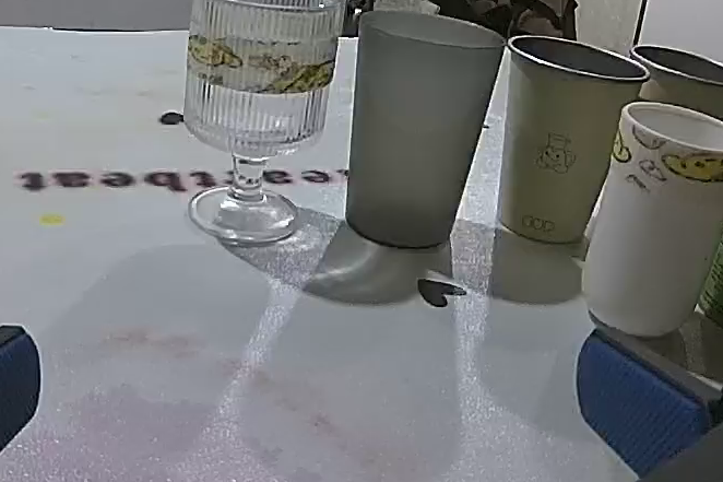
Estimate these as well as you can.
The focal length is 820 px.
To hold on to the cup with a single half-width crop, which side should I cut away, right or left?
Left
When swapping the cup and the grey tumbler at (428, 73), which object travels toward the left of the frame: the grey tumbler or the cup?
The cup
